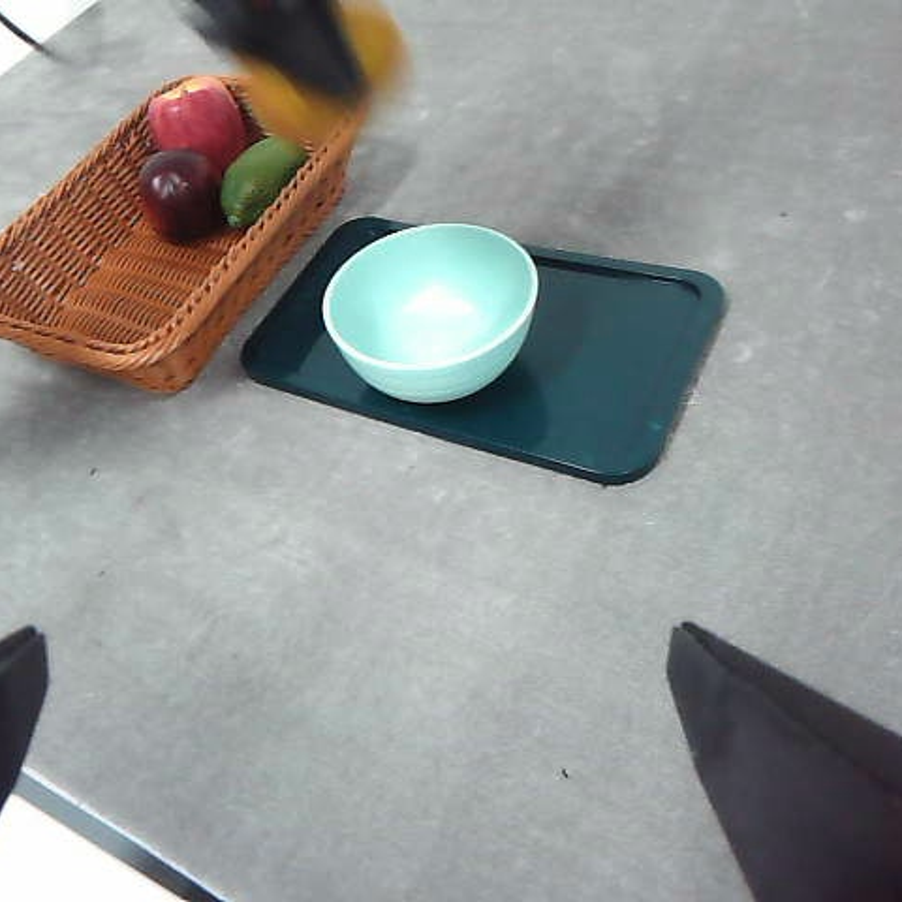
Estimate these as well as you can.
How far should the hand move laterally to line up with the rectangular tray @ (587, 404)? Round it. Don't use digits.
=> right by thirteen centimetres
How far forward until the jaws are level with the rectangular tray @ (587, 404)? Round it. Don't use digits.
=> thirty-four centimetres
